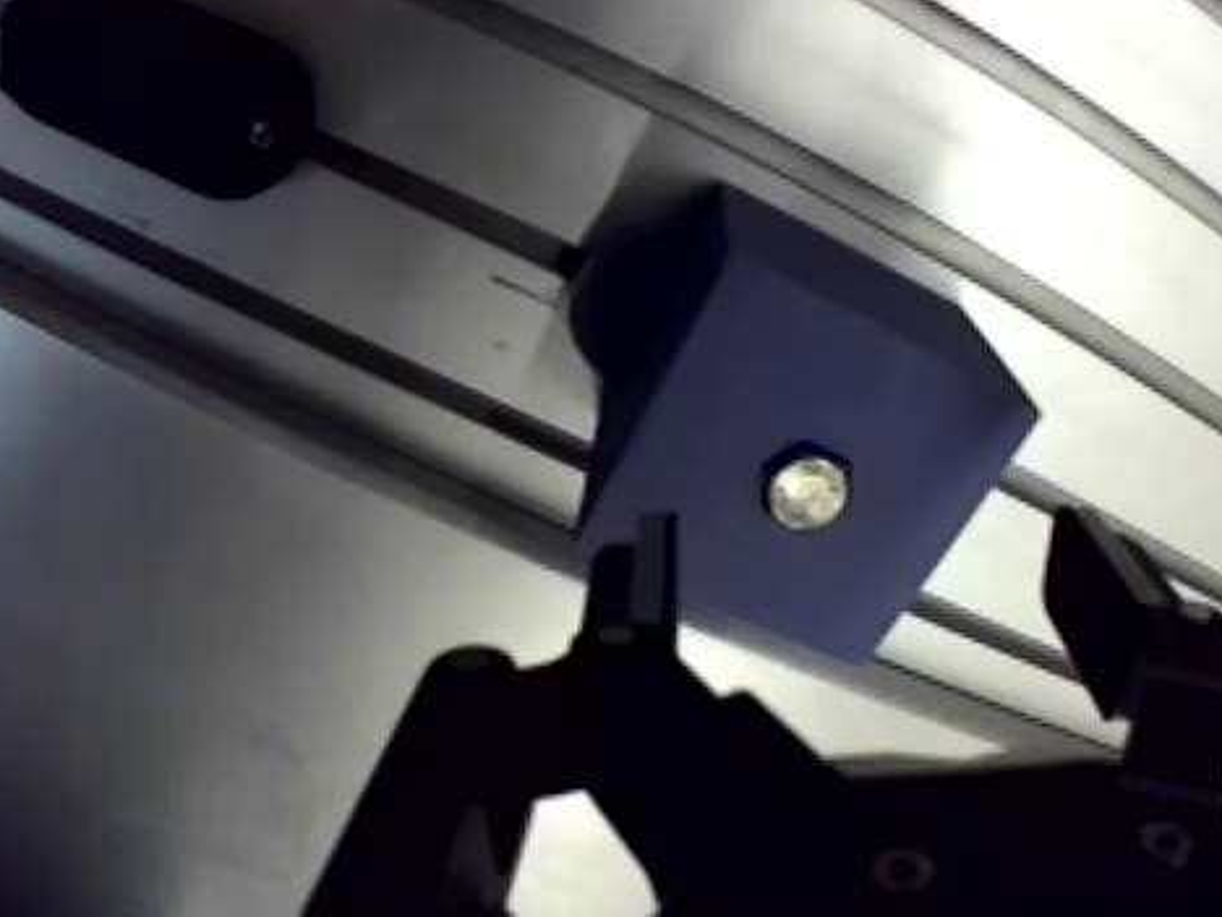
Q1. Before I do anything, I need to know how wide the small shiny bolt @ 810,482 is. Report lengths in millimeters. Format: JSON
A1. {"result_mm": 17}

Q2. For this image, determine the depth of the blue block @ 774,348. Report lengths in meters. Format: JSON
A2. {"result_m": 0.195}

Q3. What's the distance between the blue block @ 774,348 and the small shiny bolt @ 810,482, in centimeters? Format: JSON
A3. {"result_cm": 3.0}

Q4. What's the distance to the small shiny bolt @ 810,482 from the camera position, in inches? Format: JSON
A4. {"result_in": 8.1}

